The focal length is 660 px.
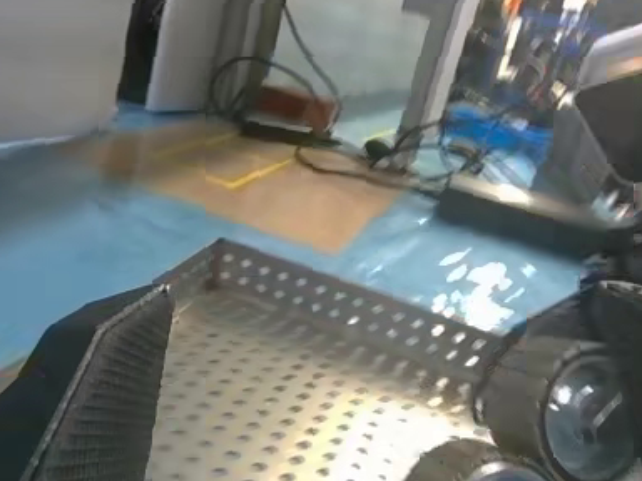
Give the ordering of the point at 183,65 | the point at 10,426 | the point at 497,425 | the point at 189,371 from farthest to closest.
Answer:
1. the point at 183,65
2. the point at 189,371
3. the point at 497,425
4. the point at 10,426

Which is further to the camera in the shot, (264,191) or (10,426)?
(264,191)

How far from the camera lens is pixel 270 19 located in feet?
3.560

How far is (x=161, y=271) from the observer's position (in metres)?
0.475

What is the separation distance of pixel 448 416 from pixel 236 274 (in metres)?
0.177

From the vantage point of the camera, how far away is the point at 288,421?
1.147 ft

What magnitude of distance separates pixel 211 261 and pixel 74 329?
0.395m

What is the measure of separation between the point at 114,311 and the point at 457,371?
0.382 metres

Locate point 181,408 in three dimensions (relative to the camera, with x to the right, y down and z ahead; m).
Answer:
(-0.071, 0.086, 0.336)

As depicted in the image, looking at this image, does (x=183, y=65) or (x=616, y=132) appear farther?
(x=183, y=65)

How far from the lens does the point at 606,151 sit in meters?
0.213

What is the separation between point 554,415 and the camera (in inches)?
6.28

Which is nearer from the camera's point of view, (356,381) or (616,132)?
(616,132)

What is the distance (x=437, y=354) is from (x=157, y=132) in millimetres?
568

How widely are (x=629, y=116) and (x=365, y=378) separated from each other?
0.251 meters

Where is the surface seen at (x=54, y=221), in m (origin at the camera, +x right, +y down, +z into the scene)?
(-0.210, -0.015, 0.517)

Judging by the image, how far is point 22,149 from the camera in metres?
0.681

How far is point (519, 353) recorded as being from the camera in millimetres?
185

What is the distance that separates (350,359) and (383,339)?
37 millimetres

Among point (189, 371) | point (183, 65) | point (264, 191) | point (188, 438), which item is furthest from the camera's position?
point (183, 65)

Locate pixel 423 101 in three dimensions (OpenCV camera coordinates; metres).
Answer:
(0.146, -0.199, 0.943)

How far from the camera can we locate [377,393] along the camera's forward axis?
396 millimetres

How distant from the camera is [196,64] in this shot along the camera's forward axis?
39.13 inches
